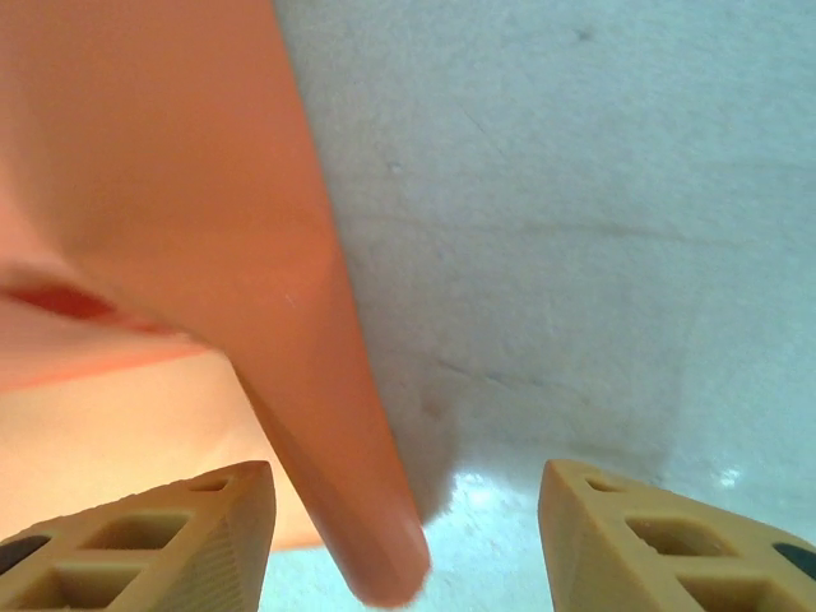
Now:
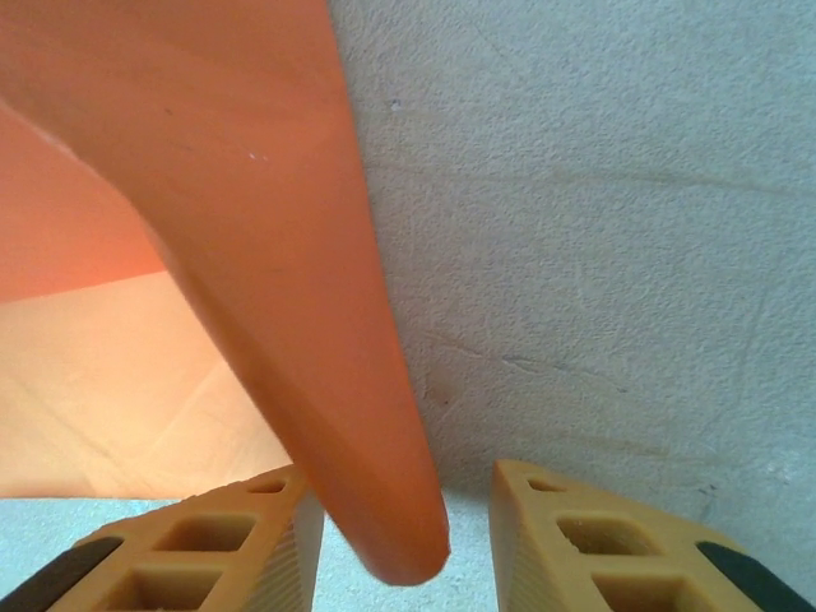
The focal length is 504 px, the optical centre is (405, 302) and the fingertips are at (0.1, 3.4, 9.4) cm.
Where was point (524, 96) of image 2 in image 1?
[502, 164]
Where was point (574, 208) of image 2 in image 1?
[542, 252]
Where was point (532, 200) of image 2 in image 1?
[508, 246]
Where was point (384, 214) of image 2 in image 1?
[385, 259]
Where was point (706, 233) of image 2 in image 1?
[646, 273]
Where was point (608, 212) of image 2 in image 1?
[570, 256]
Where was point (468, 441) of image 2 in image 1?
[457, 449]
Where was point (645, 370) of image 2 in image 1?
[603, 383]
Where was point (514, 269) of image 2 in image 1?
[495, 302]
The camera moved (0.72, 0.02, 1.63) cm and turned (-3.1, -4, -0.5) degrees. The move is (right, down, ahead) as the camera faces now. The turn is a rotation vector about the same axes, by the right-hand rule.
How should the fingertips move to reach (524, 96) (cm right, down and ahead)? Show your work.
Same point in image 1: (502, 164)
Lens distortion: small
With the camera's turn undone = (502, 164) rotated by (3.1, 4, 0.5) degrees = (542, 133)
Shift in y = 133 - 96 = 37 px
Pixels from centre = 133 - 302 = -169 px
Depth = (focal length * move down - pixels from centre * move ahead) / shift = (504 * 0.02 - (-169) * 1.63) / 37 = (10.08 - (-275.47)) / 37 = 285.55 / 37 = 7.7 cm
Right of the camera = (x - centre x) * depth / focal length = (524 - 405) * 7.7 / 504 = 1.8 cm
Down from the camera = (y - centre y) * depth / focal length = (96 - 302) * 7.7 / 504 = -3.1 cm
Offset = (right, down, depth) - fingertips = (1.8, -3.1, 7.7) - (0.1, 3.4, 9.4) = (1.7, -6.5, -1.7) cm
Would closing now pinch that exact spot? no
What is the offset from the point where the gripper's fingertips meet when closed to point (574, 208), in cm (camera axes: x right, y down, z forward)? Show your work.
Same point in image 1: (542, 252)
Lens distortion: small
With the camera's turn undone = (542, 252) rotated by (3.1, 4, 0.5) degrees = (582, 224)
Shift in y = 224 - 208 = 16 px
Pixels from centre = 224 - 302 = -78 px
Depth = (focal length * move down - pixels from centre * move ahead) / shift = (504 * 0.02 - (-78) * 1.63) / 16 = (10.08 - (-127.14)) / 16 = 137.22 / 16 = 8.6 cm
Right of the camera = (x - centre x) * depth / focal length = (574 - 405) * 8.6 / 504 = 2.9 cm
Down from the camera = (y - centre y) * depth / focal length = (208 - 302) * 8.6 / 504 = -1.6 cm
Offset = (right, down, depth) - fingertips = (2.9, -1.6, 8.6) - (0.1, 3.4, 9.4) = (2.8, -5.0, -0.8) cm
Would closing now pinch that exact spot? no
